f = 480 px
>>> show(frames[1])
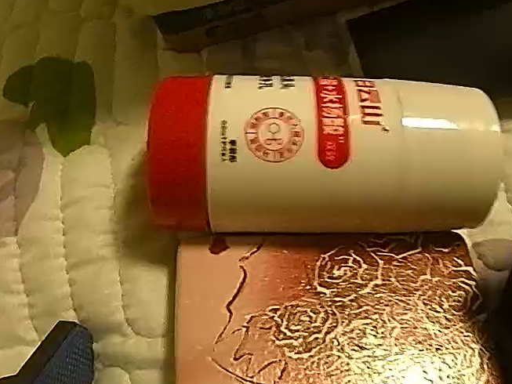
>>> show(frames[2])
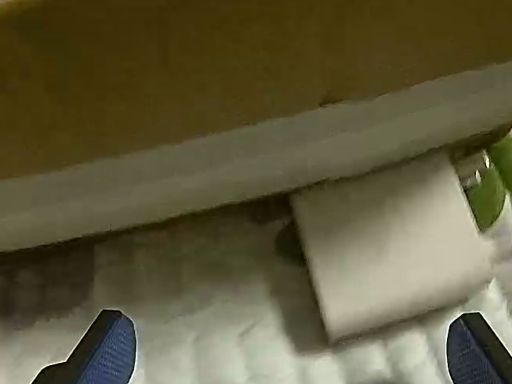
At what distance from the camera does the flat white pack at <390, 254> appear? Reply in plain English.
It's 131 mm away.
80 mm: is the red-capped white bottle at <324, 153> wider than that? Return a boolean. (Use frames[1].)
False
